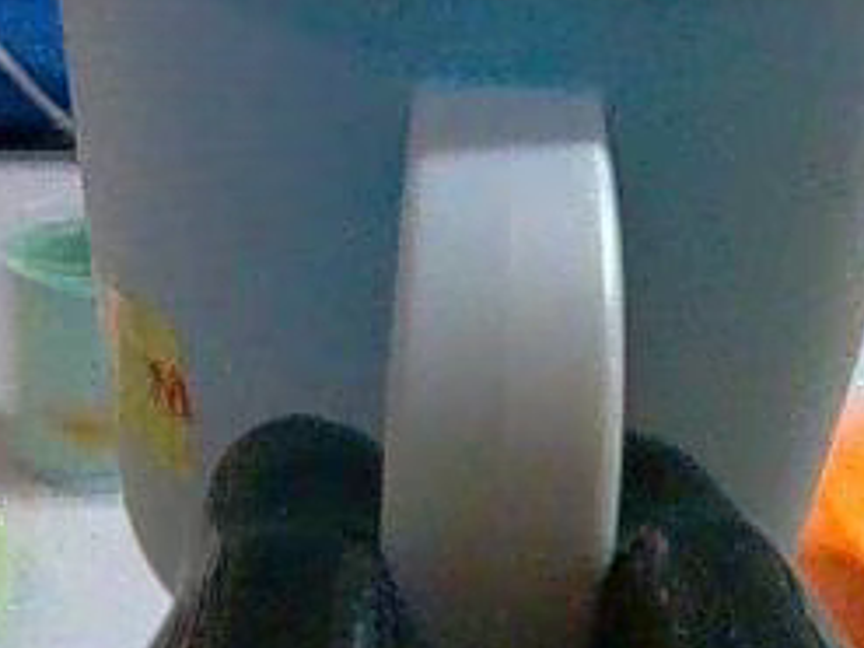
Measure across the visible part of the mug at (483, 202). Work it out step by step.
Real size ≈ 6.7 cm
Endpoints: (68, 56), (860, 336)
Size in pixels = √((860 - 68)² + (336 - 56)²) = 840 px
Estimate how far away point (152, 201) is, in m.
0.11
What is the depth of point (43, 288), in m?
0.44
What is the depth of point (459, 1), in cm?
8.2
